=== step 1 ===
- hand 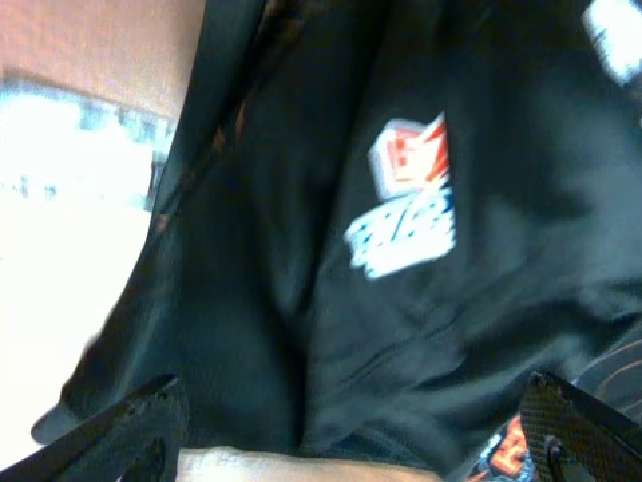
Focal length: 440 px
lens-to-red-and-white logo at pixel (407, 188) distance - 15.5 centimeters
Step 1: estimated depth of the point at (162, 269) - 15.3 centimeters
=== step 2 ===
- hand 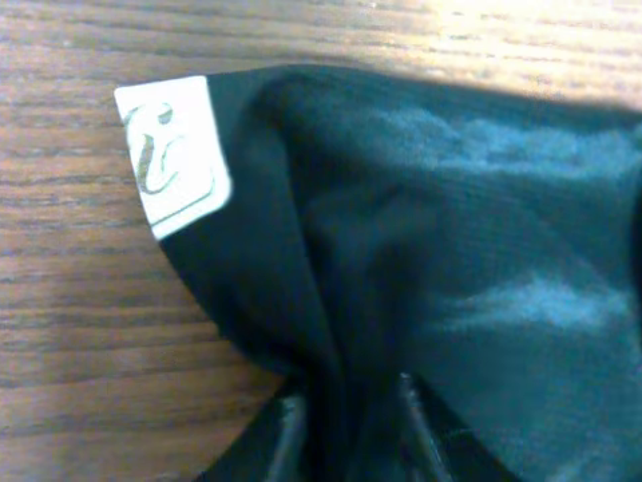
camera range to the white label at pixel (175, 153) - 10.0 centimeters
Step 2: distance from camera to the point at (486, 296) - 10.5 centimeters
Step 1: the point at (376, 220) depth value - 15.7 centimeters
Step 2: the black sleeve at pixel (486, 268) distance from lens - 10.5 centimeters
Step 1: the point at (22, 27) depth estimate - 12.4 centimeters
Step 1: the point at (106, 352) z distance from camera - 16.0 centimeters
